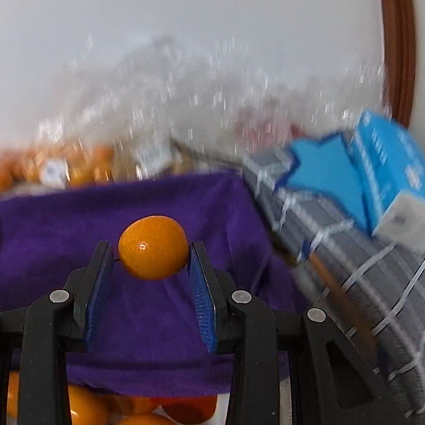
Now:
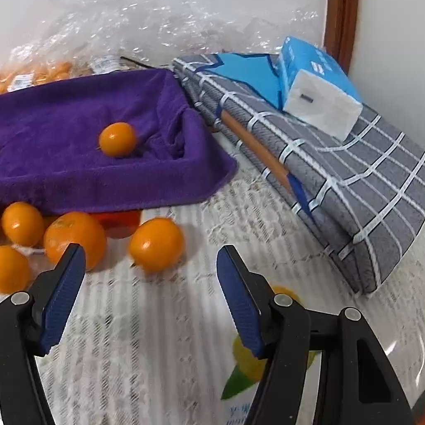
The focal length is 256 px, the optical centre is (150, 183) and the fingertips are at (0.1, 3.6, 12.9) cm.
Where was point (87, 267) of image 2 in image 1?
out of view
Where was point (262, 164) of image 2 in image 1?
[349, 322]
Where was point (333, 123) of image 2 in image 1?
[418, 237]
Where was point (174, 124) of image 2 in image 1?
[258, 280]
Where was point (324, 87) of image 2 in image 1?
[420, 208]
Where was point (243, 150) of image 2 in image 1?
[329, 300]
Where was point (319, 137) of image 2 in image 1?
[405, 262]
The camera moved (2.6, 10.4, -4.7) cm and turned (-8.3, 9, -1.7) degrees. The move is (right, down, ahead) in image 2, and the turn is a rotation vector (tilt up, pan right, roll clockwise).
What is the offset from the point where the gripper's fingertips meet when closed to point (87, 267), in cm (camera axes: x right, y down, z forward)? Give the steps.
In image 1: out of view, so can't triangulate
Depth by eye: about 15.0 cm
Right of the camera: about -3.9 cm
Down from the camera: about 5.2 cm
Offset = (right, down, depth) - fingertips = (-3.9, 5.2, 15.0) - (0.1, 3.6, 12.9) = (-4.0, 1.6, 2.1) cm
Would closing now pinch that exact spot? no
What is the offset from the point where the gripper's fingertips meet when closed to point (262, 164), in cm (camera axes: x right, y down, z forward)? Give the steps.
In image 1: (349, 322)
Lens distortion: too large to triangulate
Depth by eye: about 20.8 cm
Right of the camera: about 9.8 cm
Down from the camera: about -1.7 cm
Offset = (right, down, depth) - fingertips = (9.8, -1.7, 20.8) - (0.1, 3.6, 12.9) = (9.7, -5.3, 7.9) cm
Would closing now pinch that exact spot? no
